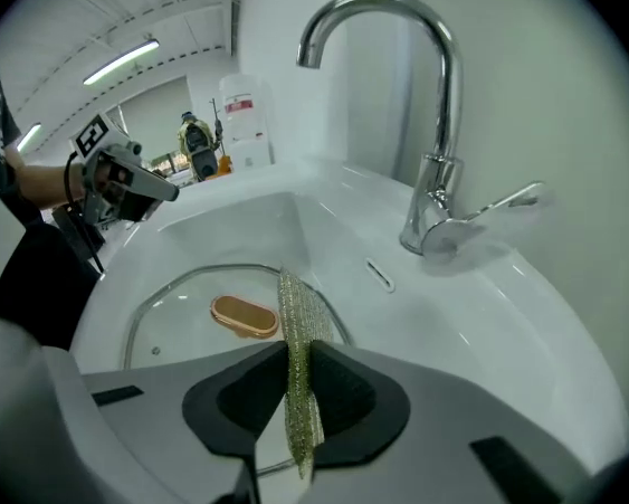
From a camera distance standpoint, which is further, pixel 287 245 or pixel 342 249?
pixel 287 245

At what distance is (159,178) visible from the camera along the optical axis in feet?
0.544

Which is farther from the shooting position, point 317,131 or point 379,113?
point 317,131

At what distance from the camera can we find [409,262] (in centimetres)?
18.5

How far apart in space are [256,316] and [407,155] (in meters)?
0.468

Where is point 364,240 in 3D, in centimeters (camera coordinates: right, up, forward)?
(6.7, 1.5, 22.1)

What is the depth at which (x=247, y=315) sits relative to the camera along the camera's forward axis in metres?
0.159

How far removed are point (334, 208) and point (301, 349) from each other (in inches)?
9.26

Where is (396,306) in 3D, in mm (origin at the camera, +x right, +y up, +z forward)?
(93, -61, 178)

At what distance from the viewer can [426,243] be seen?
0.120 metres

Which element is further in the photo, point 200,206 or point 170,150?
point 170,150

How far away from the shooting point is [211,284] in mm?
322

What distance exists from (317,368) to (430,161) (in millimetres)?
203

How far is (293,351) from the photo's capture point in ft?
0.319

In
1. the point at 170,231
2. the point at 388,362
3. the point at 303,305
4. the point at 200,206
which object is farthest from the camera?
the point at 200,206

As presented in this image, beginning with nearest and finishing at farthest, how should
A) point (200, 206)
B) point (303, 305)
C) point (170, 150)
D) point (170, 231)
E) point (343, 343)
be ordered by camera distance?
1. point (303, 305)
2. point (343, 343)
3. point (170, 231)
4. point (200, 206)
5. point (170, 150)

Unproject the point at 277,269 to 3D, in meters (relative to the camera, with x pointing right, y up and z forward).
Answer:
(-0.081, -0.039, 0.362)

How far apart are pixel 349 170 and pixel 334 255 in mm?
198

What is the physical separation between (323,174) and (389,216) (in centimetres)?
24.0

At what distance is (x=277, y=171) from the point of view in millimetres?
499

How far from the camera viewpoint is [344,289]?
262 mm

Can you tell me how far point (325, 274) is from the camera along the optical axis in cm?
30.9

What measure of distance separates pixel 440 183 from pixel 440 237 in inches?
2.53
